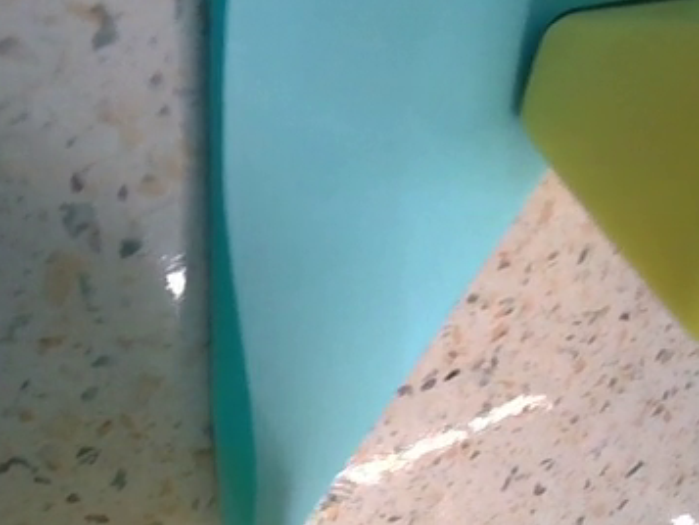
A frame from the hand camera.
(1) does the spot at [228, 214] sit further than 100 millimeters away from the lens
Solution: Nope.
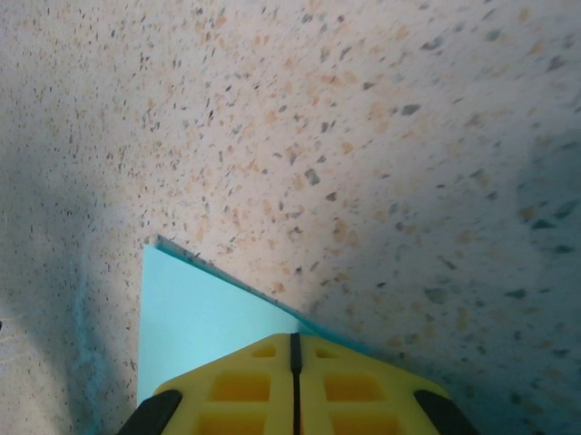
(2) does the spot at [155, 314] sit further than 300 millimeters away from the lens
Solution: Nope.
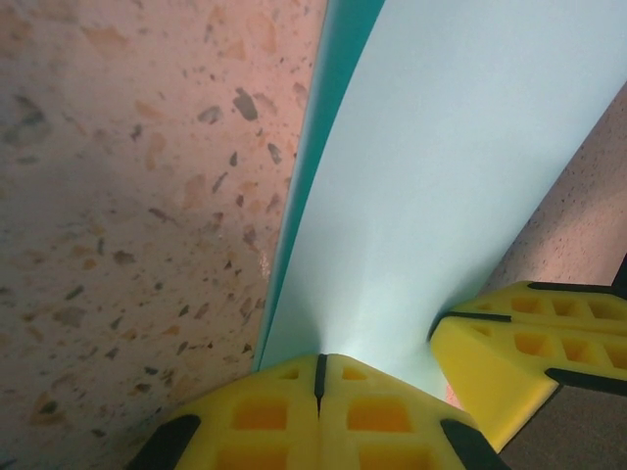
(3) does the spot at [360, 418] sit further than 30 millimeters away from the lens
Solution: Yep.
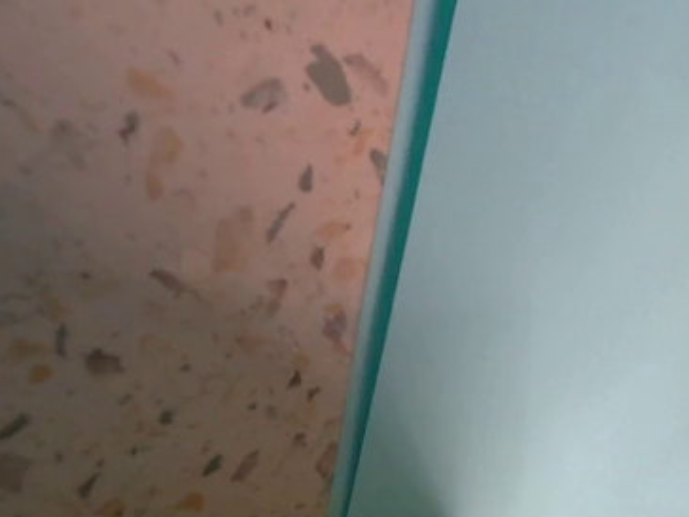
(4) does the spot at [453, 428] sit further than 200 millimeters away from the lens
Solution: Nope.
